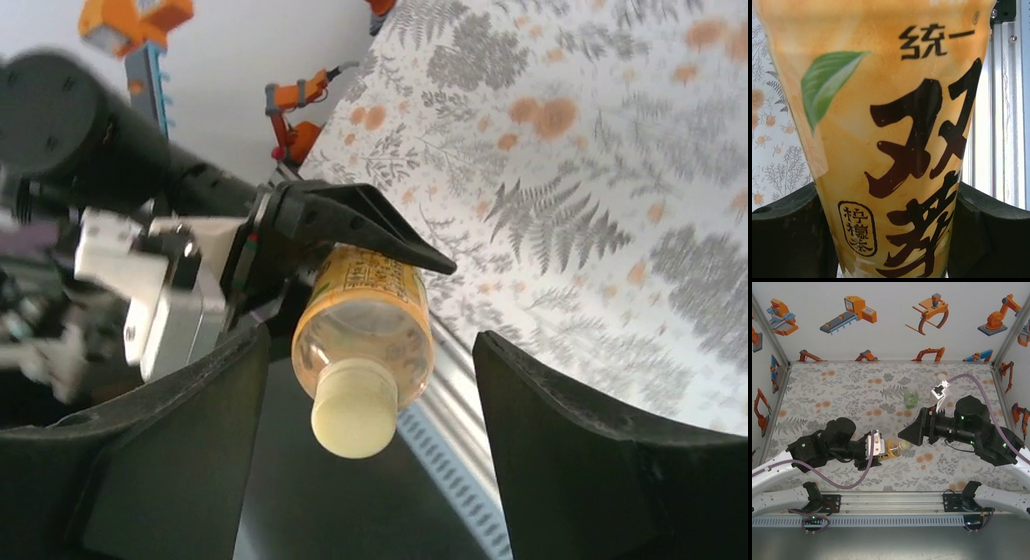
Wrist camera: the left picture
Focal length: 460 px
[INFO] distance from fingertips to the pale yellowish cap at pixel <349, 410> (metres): 0.03
